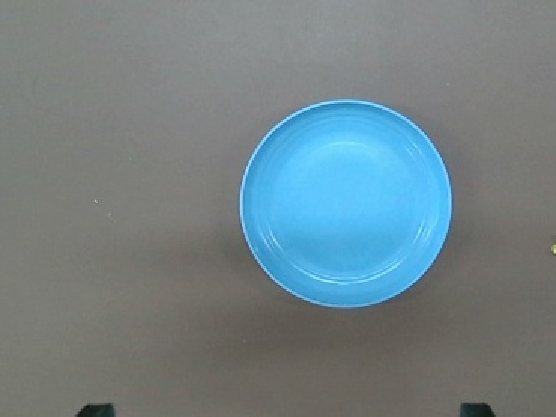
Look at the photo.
**Find the depth of the blue plate at pixel (x=346, y=203).
A) 111.2 cm B) 28.5 cm C) 56.3 cm**
C) 56.3 cm

**For the blue plate at pixel (x=346, y=203), is its width over 40 cm?
A) No B) Yes**
A) No

